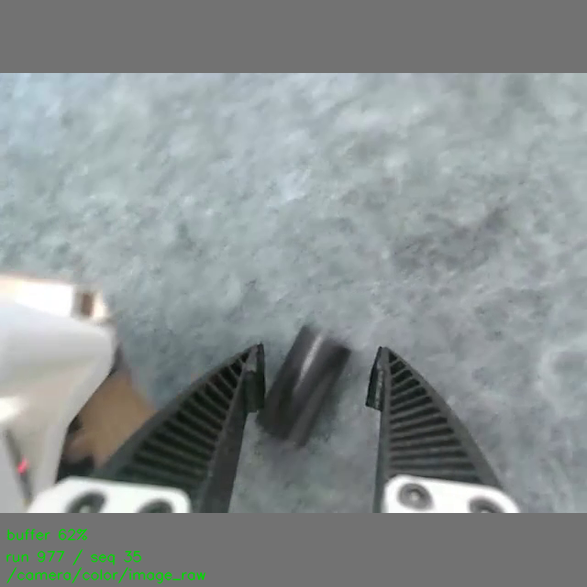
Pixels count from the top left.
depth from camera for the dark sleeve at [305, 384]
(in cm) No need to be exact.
13 cm
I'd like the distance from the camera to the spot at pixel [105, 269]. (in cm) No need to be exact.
16 cm
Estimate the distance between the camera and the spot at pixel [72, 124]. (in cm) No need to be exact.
17 cm
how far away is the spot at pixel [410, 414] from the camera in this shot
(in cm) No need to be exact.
10 cm
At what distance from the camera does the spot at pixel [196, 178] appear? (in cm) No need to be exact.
16 cm
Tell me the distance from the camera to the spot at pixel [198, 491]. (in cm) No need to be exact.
8 cm
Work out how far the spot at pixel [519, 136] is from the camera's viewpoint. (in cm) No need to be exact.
15 cm
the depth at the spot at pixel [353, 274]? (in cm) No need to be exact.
15 cm
